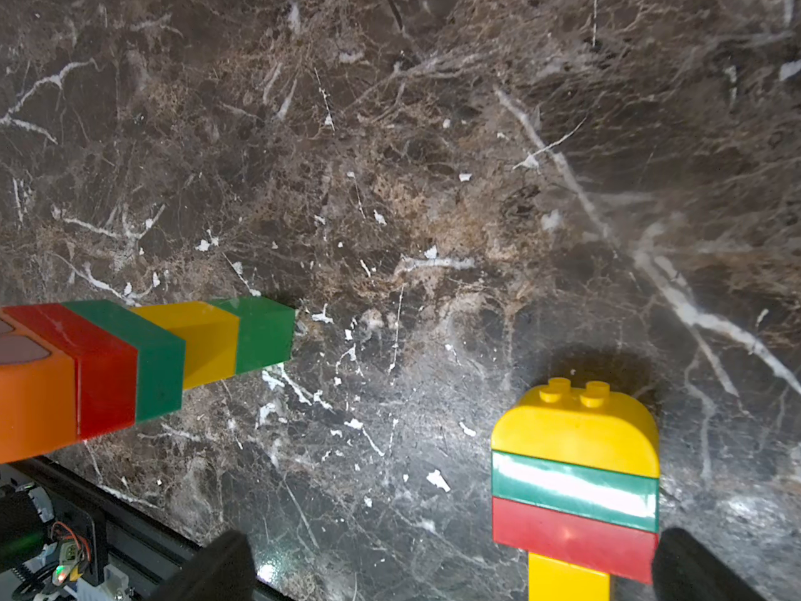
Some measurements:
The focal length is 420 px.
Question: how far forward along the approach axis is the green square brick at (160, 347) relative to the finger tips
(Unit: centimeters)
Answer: 8.9 cm more.

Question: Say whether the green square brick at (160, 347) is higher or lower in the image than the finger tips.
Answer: In the image, the green square brick at (160, 347) appears higher than the finger tips.

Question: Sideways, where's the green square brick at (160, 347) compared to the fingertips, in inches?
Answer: Looks like 4.9 in left.

